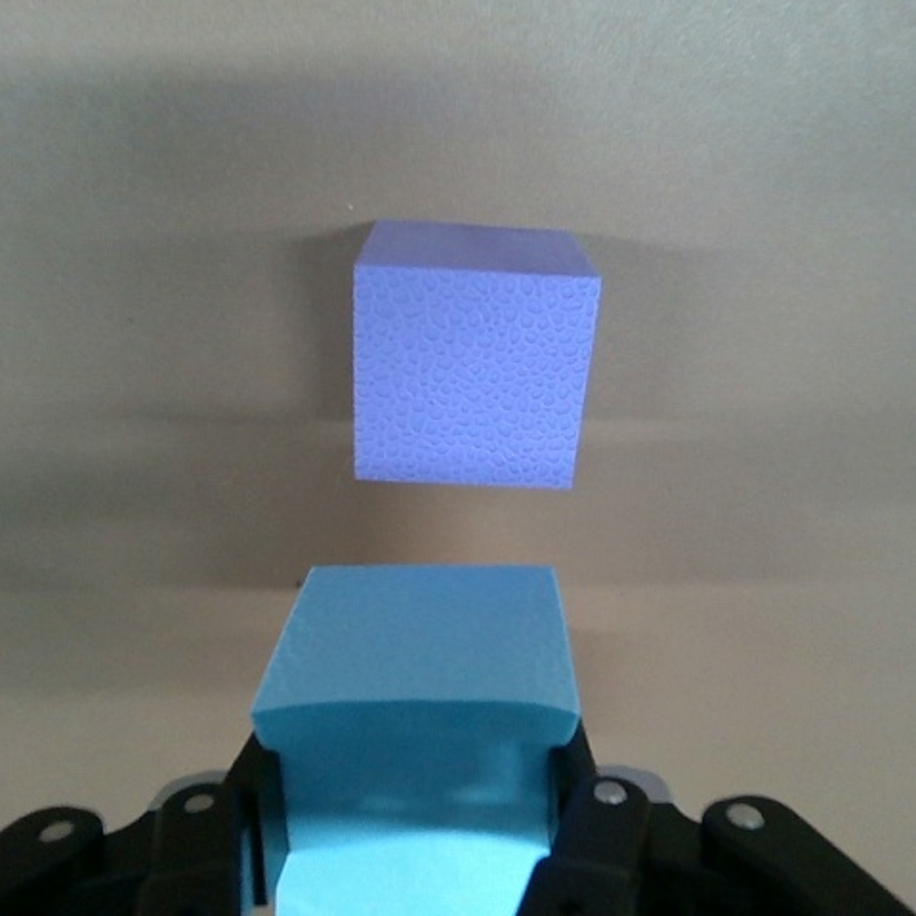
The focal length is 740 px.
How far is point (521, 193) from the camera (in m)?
0.222
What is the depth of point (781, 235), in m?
0.228
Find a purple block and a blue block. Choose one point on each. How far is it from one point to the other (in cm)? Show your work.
Purple block: pixel (472, 359), depth ≈ 18.5 cm
Blue block: pixel (420, 659), depth ≈ 14.5 cm
Difference in the image plane ≈ 6.5 cm
Depth difference = 18.5 − 14.5 = 4.0 cm
Distance = √(difference in the image plane² + depth difference²) = √(6.5² + 4.0²) = 7.6 cm
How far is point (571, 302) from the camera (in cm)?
17.8
